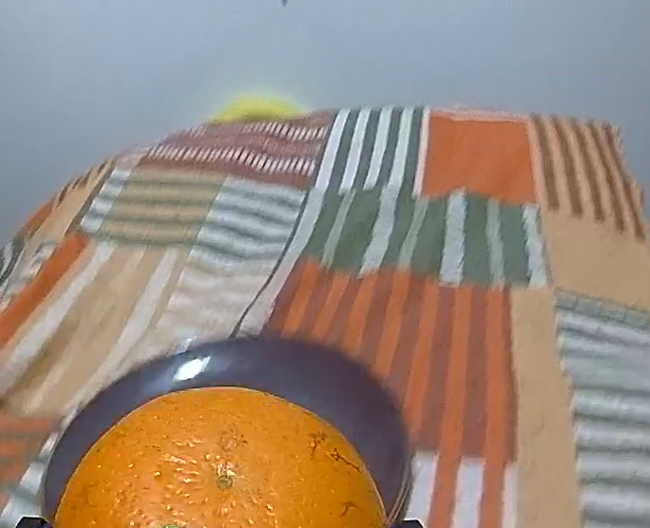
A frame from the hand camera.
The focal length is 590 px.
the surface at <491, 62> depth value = 4.1 ft
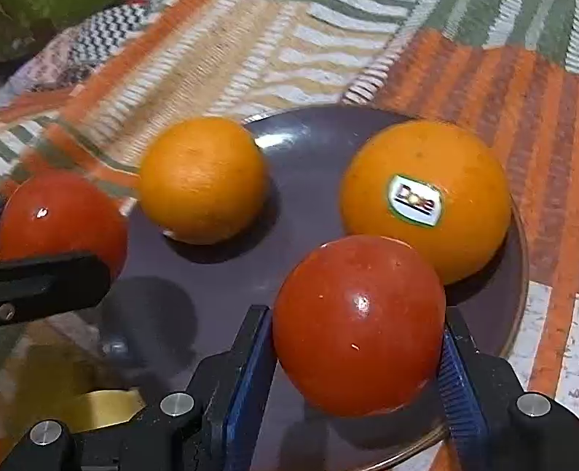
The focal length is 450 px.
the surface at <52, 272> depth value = 0.4 ft
